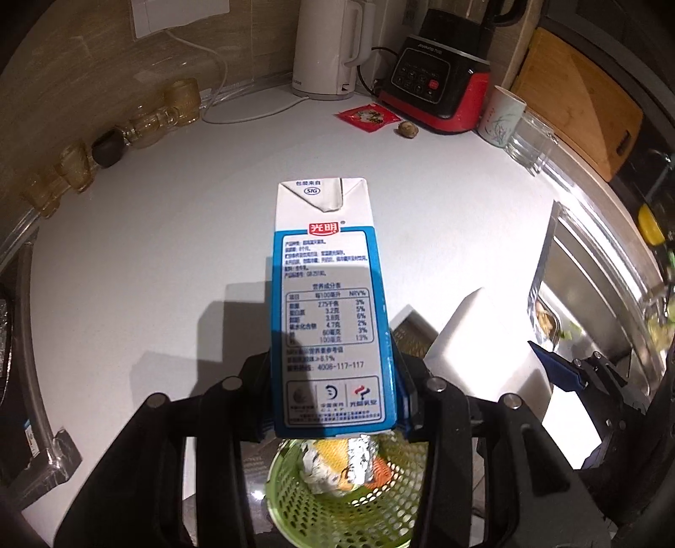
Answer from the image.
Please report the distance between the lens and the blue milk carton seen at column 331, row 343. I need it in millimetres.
About 78 millimetres from the camera.
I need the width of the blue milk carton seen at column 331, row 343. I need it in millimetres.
Something like 37 millimetres.
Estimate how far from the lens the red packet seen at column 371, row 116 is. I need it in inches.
Around 16.9 inches.
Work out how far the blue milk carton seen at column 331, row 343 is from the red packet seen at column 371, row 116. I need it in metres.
Best guess: 0.483 metres.
